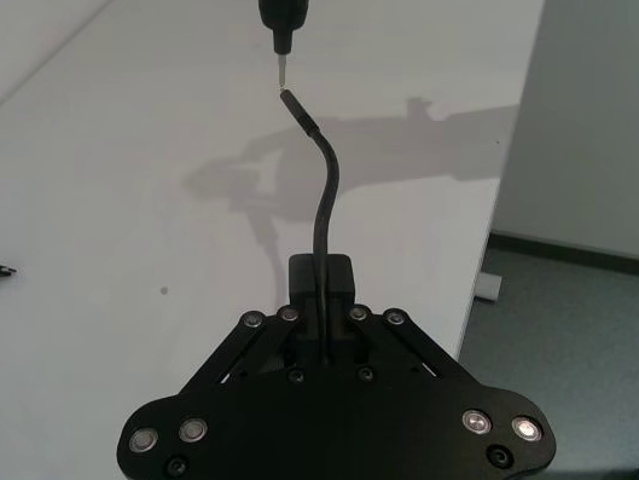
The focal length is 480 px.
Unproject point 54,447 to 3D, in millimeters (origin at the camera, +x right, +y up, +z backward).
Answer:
(-156, -122, -273)

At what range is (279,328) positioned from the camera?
147 mm

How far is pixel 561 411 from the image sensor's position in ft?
2.903

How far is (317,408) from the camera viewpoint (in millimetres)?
106

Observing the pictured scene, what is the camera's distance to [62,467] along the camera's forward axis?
265 mm

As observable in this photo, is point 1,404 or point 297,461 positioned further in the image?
point 1,404

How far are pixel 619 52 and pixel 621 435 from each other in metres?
0.647

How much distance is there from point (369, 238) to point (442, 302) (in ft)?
0.212

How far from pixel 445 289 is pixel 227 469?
20.5cm

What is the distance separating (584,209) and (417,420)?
99.7 cm

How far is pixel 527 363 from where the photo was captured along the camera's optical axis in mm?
947

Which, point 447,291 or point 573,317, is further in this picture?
point 573,317

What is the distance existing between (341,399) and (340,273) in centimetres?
6.2

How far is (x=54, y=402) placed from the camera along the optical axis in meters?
0.290

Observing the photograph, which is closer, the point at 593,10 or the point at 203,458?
the point at 203,458

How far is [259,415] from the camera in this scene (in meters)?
0.104

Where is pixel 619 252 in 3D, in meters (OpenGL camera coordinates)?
(0.621, -0.025, -0.997)

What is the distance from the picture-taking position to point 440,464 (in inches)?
3.73

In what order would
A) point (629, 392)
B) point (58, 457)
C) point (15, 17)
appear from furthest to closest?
point (629, 392) > point (15, 17) > point (58, 457)

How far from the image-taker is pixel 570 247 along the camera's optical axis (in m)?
1.032

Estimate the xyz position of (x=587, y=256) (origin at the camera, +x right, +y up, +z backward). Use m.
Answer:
(0.575, -0.036, -1.032)

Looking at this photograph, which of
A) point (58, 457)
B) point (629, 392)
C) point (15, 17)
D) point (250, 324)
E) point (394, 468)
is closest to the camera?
point (394, 468)

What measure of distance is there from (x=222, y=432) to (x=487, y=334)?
3.198 feet
